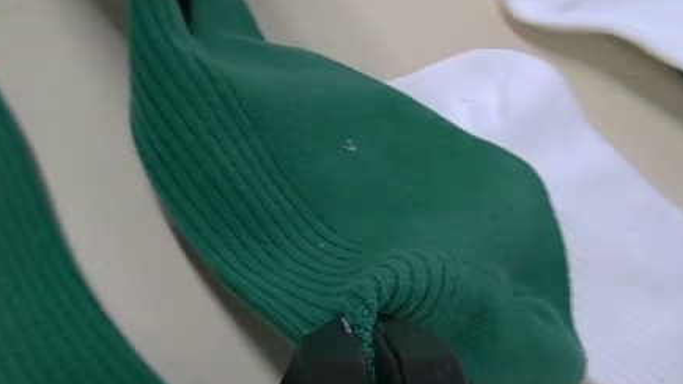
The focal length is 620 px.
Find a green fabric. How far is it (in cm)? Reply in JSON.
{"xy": [328, 195], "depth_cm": 15.3}
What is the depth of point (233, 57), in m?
0.173
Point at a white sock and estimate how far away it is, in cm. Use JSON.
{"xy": [674, 306], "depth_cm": 17.9}
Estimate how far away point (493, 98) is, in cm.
19.3
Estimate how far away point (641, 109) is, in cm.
22.0
